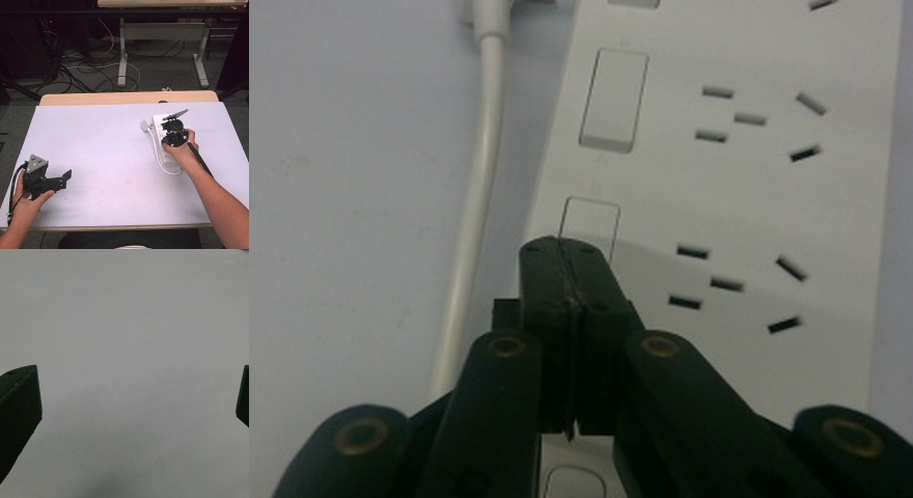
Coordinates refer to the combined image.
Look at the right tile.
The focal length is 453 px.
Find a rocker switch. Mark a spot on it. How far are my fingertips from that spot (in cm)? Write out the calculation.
Where the fingertips would meet: pixel (553, 274), depth ≈ 11.2 cm
Rocker switch: pixel (590, 220), depth ≈ 11.7 cm
Forward = object depth - fingertip depth = 11.7 - 11.2 = 0.5 cm
Right of the fingertips ≈ 1.0 cm
Down from the fingertips ≈ -1.4 cm
Straight-line distance = √(forward² + right² + down²) = √(0.5² + 1.0² + (-1.4)²) = 1.8 cm
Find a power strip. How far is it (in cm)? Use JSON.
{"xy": [743, 187], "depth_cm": 11.4}
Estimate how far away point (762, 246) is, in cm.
11.1
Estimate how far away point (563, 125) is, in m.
0.123
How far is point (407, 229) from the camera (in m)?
0.149
